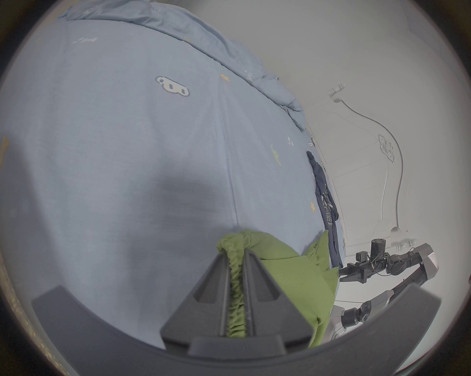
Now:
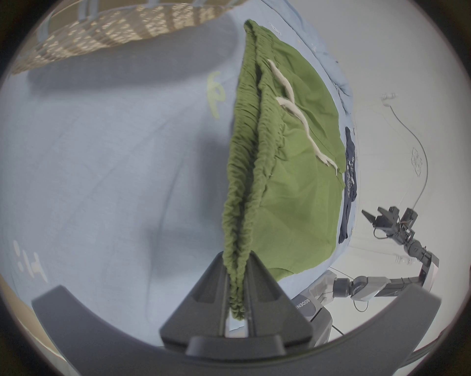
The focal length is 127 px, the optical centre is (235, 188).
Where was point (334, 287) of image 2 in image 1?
[343, 322]
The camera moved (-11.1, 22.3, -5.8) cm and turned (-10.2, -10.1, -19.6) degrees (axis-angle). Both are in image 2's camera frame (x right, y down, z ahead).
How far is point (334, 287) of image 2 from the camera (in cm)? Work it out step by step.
Match in image 1: (343, 322)
Lens distortion: too large to triangulate
Estimated depth ≈ 33.6 cm
